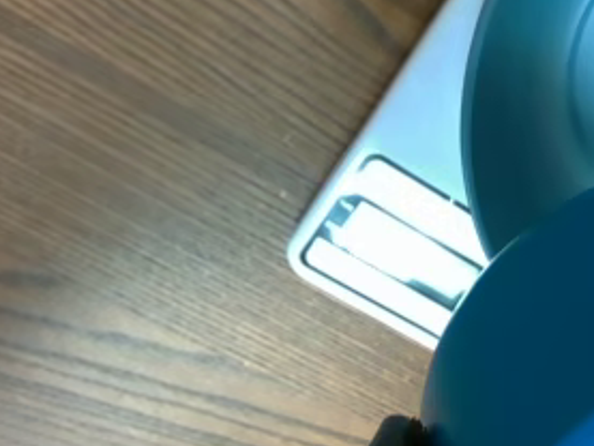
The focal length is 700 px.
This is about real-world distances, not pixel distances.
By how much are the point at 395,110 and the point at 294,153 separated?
0.050 m

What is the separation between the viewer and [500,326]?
78 mm

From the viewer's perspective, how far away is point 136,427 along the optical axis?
1.099ft

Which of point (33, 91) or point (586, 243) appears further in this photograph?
point (33, 91)

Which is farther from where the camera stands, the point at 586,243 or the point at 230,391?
the point at 230,391

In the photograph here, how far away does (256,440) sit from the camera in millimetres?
330

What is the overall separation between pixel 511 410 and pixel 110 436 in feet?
0.980

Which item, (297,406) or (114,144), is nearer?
(114,144)

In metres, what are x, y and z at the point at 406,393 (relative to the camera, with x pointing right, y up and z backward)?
(0.049, -0.076, -0.308)

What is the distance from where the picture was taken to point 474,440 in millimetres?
70

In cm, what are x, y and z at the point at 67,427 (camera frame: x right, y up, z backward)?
(-9.9, -9.1, -34.0)

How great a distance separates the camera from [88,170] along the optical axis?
28.7 cm

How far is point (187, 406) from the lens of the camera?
32.7 cm

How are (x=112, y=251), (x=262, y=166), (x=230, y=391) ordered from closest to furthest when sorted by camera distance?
(x=262, y=166) → (x=112, y=251) → (x=230, y=391)

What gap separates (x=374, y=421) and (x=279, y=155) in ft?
0.427

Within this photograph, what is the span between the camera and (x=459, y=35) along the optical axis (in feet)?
0.727

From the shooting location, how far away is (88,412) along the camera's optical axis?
335 millimetres

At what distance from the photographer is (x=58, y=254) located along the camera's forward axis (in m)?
0.304

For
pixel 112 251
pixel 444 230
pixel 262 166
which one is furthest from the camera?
pixel 112 251

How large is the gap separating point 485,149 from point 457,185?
7.5 centimetres

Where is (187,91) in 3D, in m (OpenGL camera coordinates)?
(-0.038, 0.048, -0.269)

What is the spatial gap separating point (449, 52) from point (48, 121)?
15.2 centimetres

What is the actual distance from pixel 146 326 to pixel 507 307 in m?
0.250
